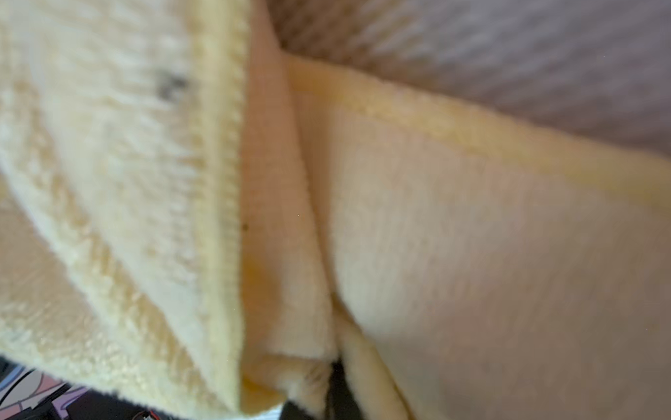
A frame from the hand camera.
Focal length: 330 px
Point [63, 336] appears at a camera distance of 0.072 m.
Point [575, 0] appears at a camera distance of 0.039 m.
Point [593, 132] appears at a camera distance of 0.044 m.
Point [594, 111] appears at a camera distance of 0.043 m.
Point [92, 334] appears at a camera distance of 0.073 m.
